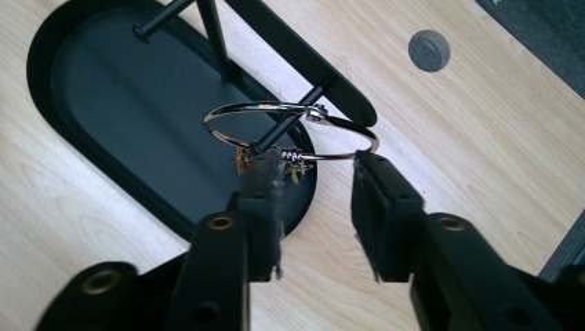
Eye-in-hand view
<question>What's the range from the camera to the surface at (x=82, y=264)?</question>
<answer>11.3 inches</answer>
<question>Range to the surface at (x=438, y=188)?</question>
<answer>12.9 inches</answer>
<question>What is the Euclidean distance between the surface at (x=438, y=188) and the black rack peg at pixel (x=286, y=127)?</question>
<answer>11.2 inches</answer>
